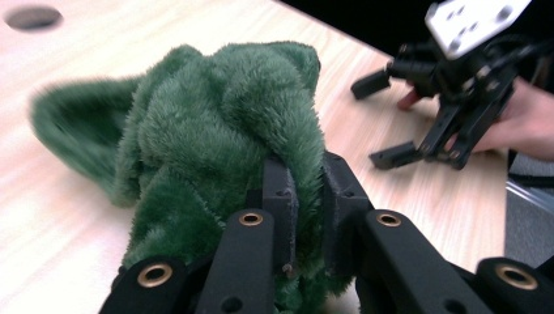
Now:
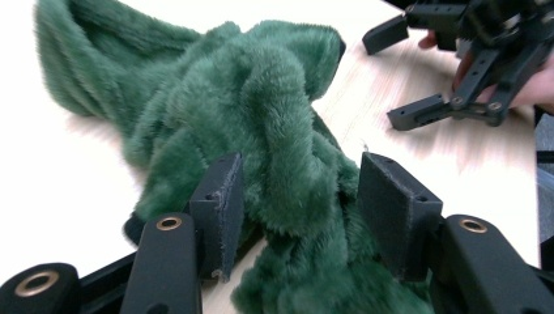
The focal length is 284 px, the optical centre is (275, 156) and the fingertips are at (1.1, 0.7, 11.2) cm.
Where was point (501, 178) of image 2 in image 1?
[472, 212]
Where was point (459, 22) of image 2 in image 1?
[430, 78]
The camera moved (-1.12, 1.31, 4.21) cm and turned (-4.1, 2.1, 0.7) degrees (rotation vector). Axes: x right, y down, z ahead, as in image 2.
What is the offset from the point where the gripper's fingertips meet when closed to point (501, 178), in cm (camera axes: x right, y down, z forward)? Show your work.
In image 1: (472, 212)
Lens distortion: small
Without the rotation = (472, 212) rotated by (4.1, -2.1, -0.7) degrees = (455, 188)
Shift in x = 455 − 501 = -46 px
Pixels from centre = 455 − 275 = 180 px
Depth = (focal length × move right − pixels from centre × move ahead) / shift = (284 × (-1.12) − 180 × 4.21) / (-46) = (-318.08 − 757.8) / (-46) = -1075.88 / (-46) = 23.4 cm
Right of the camera ≈ 18.8 cm
Down from the camera ≈ 1.9 cm
From the fingertips = (right, down, depth) − fingertips = (18.8, 1.9, 23.4) − (1.1, 0.7, 11.2) = (17.7, 1.2, 12.2) cm
If I closed now, would that point be between the fingertips? no
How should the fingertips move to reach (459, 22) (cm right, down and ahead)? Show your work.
In image 1: (430, 78)
Lens distortion: small
Without the rotation = (430, 78) rotated by (4.1, -2.1, -0.7) degrees = (419, 56)
Shift in x = 419 − 459 = -40 px
Pixels from centre = 419 − 275 = 144 px
Depth = (focal length × move right − pixels from centre × move ahead) / shift = (284 × (-1.12) − 144 × 4.21) / (-40) = (-318.08 − 606.24) / (-40) = -924.32 / (-40) = 23.1 cm
Right of the camera ≈ 15.1 cm
Down from the camera ≈ -11.0 cm
From the fingertips = (right, down, depth) − fingertips = (15.1, -11.0, 23.1) − (1.1, 0.7, 11.2) = (14.0, -11.7, 11.9) cm
If I closed now, would that point be between the fingertips? no
